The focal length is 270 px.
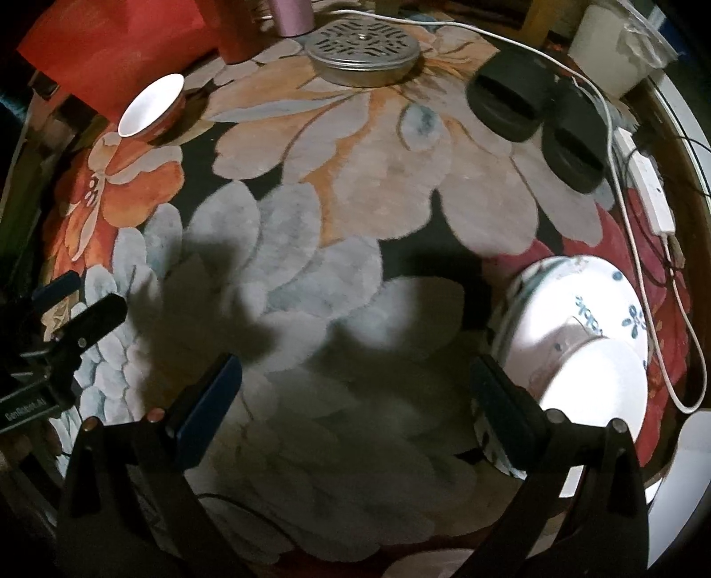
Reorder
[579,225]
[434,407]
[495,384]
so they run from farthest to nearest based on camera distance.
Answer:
[579,225] > [434,407] > [495,384]

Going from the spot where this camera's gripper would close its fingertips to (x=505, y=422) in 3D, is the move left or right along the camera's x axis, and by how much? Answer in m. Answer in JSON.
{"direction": "right", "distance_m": 0.052}

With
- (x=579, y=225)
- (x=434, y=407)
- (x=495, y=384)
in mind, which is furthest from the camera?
(x=579, y=225)

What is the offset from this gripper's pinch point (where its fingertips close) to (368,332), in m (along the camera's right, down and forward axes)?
(0.012, 0.001, 0.079)

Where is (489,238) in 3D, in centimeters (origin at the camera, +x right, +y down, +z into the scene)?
(12.2, -4.0, 21.7)

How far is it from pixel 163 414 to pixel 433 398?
7.48 inches

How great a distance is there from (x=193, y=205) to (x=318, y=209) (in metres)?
0.13

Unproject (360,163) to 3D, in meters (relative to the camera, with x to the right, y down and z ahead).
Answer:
(0.009, -0.110, 0.233)

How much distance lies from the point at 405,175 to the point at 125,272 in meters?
0.31

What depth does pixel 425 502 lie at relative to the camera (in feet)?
0.58

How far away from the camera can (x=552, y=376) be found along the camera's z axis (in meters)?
0.12

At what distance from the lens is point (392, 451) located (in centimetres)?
19.1

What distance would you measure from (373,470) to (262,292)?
17.6 cm

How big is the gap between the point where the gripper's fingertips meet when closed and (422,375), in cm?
9.7

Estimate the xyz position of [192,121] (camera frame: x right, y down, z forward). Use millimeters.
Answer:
(-200, -204, 256)

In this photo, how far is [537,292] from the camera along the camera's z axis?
5.98 inches

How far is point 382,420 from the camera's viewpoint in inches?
7.73

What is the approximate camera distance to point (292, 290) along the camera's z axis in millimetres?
216

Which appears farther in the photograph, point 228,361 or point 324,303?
point 324,303

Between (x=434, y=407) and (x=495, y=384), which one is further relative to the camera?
(x=434, y=407)

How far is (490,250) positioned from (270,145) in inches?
9.11

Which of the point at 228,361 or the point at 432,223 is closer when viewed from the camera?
the point at 228,361

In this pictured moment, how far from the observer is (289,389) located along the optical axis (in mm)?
203

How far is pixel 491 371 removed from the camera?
0.09m

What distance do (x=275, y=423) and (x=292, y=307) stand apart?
0.327ft

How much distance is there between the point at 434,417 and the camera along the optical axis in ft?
0.64

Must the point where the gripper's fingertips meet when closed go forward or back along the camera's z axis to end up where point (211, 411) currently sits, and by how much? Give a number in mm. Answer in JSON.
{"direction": "back", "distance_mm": 52}
